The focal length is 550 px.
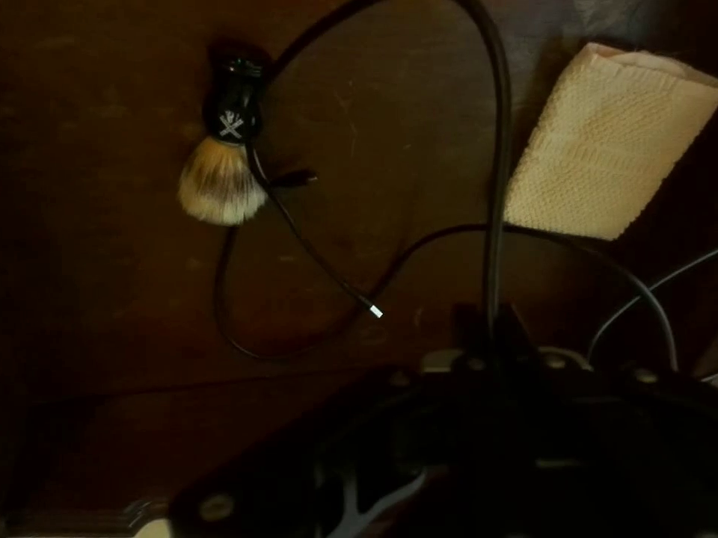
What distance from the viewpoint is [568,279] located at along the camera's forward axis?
49.5 cm

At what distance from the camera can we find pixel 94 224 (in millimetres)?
382

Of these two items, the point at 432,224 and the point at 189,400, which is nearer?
the point at 432,224

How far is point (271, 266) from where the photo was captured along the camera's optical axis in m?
0.43

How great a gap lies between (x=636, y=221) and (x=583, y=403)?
0.41 metres

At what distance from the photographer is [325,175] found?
388 mm

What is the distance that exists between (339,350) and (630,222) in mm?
270

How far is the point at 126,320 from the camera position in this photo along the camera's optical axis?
1.420ft

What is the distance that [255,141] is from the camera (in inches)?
14.29

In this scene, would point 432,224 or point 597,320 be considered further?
point 597,320

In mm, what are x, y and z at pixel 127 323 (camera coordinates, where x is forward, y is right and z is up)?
(434, -178, -42)

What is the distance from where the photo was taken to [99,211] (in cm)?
37.7

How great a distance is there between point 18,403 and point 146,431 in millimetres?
94

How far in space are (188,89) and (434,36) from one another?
0.506 ft

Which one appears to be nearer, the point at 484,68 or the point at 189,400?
the point at 484,68

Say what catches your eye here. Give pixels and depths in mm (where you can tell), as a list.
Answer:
- black cable [501,149]
- shaving brush [224,149]: 355 mm

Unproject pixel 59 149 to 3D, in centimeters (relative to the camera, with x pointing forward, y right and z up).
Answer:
(34.8, -18.3, 7.3)

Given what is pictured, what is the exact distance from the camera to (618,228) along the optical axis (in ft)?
1.43
